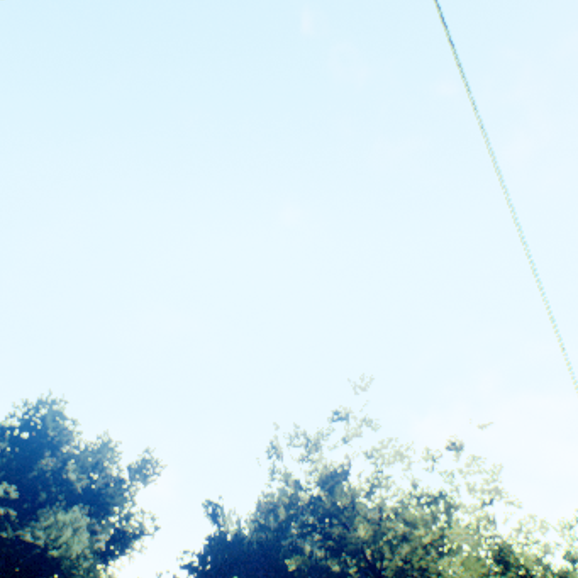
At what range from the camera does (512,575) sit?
198ft

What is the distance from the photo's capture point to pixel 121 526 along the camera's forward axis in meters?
54.5

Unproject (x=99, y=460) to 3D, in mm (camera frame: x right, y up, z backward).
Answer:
(-21942, -19381, -60323)

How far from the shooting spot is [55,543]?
46.4m

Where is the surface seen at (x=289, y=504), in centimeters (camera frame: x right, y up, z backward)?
(-38, -1502, -3916)

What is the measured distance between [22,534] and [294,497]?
29.9m

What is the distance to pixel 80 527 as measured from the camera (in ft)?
164

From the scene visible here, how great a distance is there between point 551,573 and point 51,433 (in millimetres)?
53118

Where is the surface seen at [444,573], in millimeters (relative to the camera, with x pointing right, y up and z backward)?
(10871, -20671, -42541)

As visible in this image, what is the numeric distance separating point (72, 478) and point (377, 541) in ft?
112

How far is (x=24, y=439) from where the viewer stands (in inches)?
2169

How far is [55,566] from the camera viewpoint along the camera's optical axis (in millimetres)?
46208

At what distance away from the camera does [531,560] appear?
62223 millimetres

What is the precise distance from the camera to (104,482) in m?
56.6

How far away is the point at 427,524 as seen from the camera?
39.3 meters
